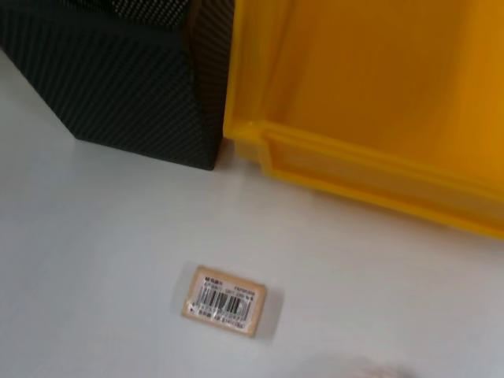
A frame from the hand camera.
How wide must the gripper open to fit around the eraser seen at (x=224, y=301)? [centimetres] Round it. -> 2 cm
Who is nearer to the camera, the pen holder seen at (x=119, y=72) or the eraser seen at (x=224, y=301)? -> The pen holder
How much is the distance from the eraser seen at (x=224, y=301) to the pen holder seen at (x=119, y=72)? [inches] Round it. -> 4 in
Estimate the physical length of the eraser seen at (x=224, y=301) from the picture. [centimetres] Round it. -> 3 cm
